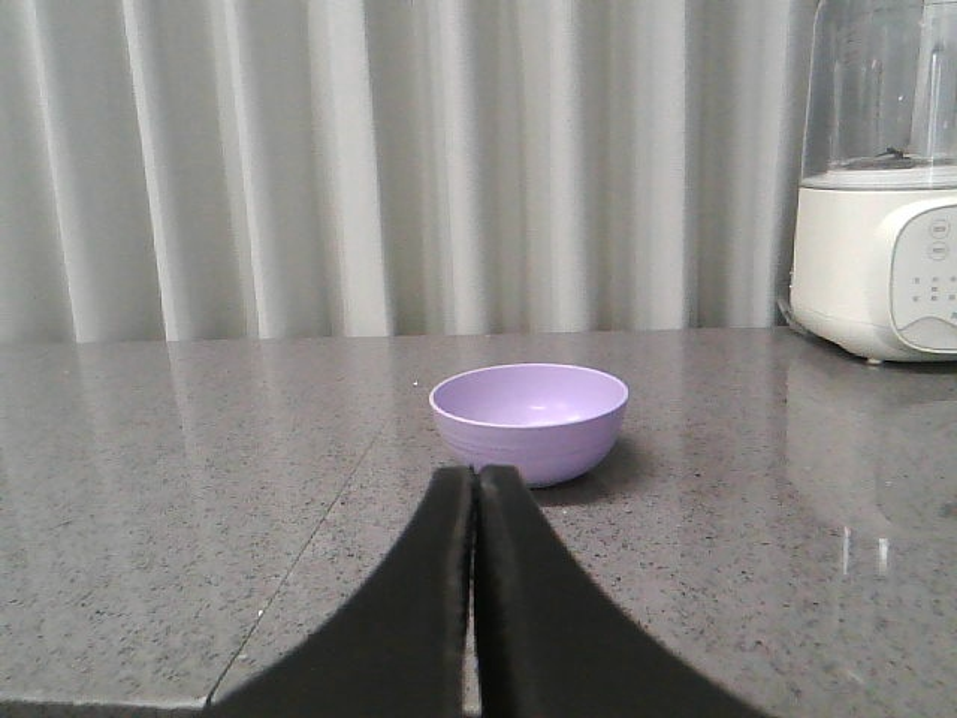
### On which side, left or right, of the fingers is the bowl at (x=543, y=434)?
I'd say right.

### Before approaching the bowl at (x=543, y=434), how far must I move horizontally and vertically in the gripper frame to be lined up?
It's 4 centimeters right and 14 centimeters down.

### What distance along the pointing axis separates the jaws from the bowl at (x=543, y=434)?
About 28 centimeters.

